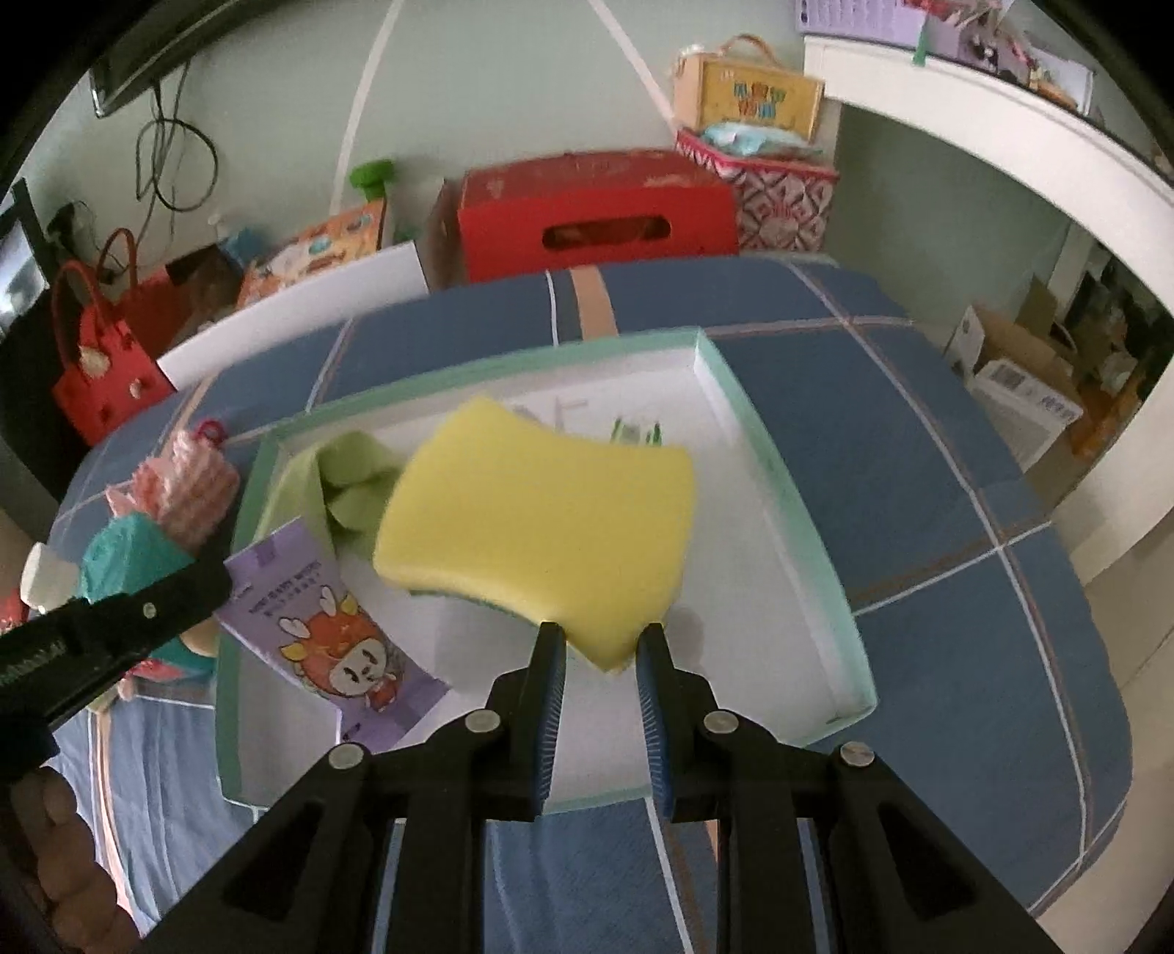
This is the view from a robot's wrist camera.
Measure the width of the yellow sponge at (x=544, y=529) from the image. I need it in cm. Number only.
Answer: 5.9
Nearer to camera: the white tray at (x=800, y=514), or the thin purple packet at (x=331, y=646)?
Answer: thin purple packet
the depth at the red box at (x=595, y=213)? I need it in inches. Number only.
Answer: 16.8
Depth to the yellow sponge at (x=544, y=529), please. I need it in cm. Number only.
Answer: 12.6
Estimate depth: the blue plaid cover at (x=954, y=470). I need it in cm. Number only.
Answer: 22.1
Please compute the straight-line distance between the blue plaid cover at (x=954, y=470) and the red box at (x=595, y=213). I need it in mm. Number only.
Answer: 440
